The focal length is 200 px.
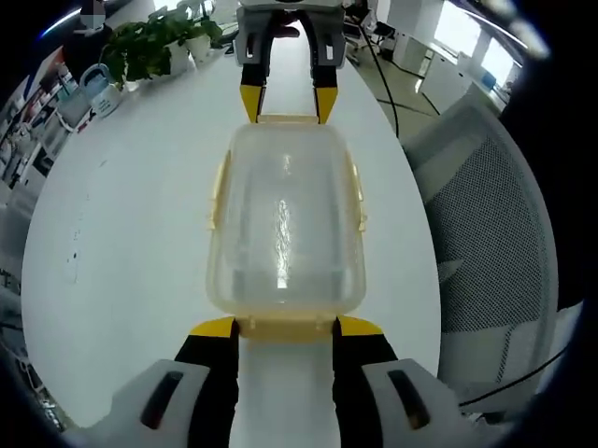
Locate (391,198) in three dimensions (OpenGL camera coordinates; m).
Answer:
(0.133, 0.038, -0.247)

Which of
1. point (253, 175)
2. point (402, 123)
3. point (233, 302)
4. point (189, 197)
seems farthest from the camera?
point (402, 123)

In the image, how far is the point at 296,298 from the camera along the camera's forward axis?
0.545 feet

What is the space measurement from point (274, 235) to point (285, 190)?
0.052 m

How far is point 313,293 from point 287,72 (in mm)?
502

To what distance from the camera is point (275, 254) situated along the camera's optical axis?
0.598 ft

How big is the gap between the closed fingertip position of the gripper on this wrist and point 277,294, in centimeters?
4.5

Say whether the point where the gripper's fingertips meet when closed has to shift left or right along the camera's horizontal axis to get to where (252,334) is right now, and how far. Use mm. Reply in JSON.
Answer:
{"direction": "left", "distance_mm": 25}

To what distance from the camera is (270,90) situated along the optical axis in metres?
0.348

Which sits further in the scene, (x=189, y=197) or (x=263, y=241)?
(x=189, y=197)

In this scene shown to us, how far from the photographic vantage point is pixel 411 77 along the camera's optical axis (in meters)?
2.004

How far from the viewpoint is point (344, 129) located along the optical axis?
30.0 cm

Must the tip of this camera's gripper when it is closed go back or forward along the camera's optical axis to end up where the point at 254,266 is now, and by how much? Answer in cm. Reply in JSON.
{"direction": "forward", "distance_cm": 5.2}

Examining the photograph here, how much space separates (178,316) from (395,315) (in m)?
0.247

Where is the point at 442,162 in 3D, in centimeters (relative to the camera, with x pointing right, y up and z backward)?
(23.2, 9.9, -23.6)

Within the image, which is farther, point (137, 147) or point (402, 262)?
point (137, 147)

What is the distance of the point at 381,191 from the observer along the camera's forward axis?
25.1cm

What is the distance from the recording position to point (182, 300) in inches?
7.40

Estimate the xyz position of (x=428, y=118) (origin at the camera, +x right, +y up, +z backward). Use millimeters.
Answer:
(1457, 1179, -1556)

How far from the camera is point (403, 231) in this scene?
8.99 inches

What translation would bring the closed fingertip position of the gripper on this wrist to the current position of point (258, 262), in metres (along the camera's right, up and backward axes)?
(-0.031, 0.017, -0.053)

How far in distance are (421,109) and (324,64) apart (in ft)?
7.720

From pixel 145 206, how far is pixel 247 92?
216 millimetres

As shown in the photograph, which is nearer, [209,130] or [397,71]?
[209,130]

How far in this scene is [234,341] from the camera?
8.3 cm

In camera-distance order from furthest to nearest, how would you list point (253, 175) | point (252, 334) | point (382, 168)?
1. point (382, 168)
2. point (253, 175)
3. point (252, 334)

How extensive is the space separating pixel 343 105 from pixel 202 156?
11.07 inches
